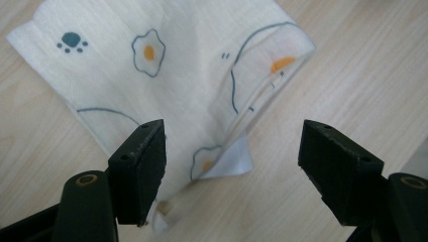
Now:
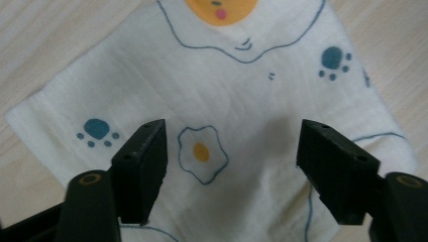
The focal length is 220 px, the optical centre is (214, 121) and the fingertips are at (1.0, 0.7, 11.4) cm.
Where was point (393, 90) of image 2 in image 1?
out of view
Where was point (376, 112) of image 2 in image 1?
[272, 9]
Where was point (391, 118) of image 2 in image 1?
[284, 12]
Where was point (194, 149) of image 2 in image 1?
[144, 52]
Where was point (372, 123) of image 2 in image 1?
[270, 16]
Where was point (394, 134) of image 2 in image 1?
[289, 23]
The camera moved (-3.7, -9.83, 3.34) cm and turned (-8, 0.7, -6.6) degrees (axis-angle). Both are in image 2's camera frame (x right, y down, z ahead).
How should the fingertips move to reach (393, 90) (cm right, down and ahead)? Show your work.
Same point in image 1: out of view, so can't triangulate
Estimated depth: about 12.0 cm
Right of the camera = (x - centre x) * depth / focal length = (393 - 214) * 12.0 / 220 = 9.8 cm
Down from the camera = (y - centre y) * depth / focal length = (90 - 121) * 12.0 / 220 = -1.7 cm
Offset = (right, down, depth) - fingertips = (9.8, -1.7, 12.0) - (1.0, 0.7, 11.4) = (8.8, -2.4, 0.6) cm
Is that point where the fingertips would close? no
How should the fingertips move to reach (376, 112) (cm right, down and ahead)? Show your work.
Same point in image 1: (272, 9)
Lens distortion: small
Corrected for the turn = (272, 9) rotated by (8, -0.7, 6.6) degrees = (289, -24)
Shift in y = -24 - 112 = -136 px
Pixels from centre = -24 - 121 = -145 px
Depth = (focal length * move down - pixels from centre * move ahead) / shift = (220 * (-9.83) - (-145) * 3.34) / (-136) = (-2162.6 - (-484.3)) / (-136) = -1678.3 / (-136) = 12.3 cm
Right of the camera = (x - centre x) * depth / focal length = (376 - 214) * 12.3 / 220 = 9.1 cm
Down from the camera = (y - centre y) * depth / focal length = (112 - 121) * 12.3 / 220 = -0.5 cm
Offset = (right, down, depth) - fingertips = (9.1, -0.5, 12.3) - (1.0, 0.7, 11.4) = (8.1, -1.2, 0.9) cm
Is that point where the fingertips would close? no
